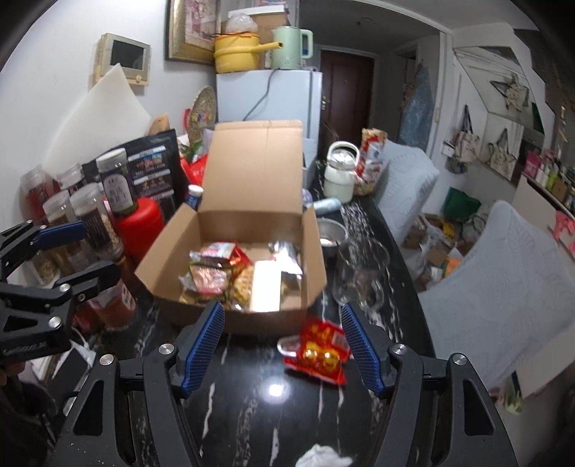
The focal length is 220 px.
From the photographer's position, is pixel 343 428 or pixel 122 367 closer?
pixel 122 367

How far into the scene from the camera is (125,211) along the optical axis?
317 millimetres

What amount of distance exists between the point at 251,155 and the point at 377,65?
3.719 meters

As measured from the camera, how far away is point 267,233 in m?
0.495

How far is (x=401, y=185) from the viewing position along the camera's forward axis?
2.166 ft

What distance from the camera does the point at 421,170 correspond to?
57.9 centimetres

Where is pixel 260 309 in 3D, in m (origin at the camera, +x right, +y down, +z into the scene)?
(-0.034, 0.092, 0.309)

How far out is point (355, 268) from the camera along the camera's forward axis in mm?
313

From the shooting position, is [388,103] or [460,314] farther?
[388,103]

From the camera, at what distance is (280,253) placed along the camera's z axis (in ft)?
1.342

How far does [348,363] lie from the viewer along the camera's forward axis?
0.977 feet

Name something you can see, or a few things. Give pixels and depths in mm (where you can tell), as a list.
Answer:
- black white-veined marble tabletop (259, 402): 249 mm
- clear glass jug (359, 273)
- open brown cardboard box (230, 266): 365 mm

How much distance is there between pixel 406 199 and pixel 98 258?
31.65 inches

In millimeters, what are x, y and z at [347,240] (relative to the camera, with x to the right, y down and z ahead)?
(108, -8, 362)

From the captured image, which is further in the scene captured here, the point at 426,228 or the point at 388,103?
the point at 388,103

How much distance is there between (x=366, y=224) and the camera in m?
0.602

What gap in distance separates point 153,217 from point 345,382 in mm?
423

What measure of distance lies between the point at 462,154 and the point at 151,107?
7.144 ft
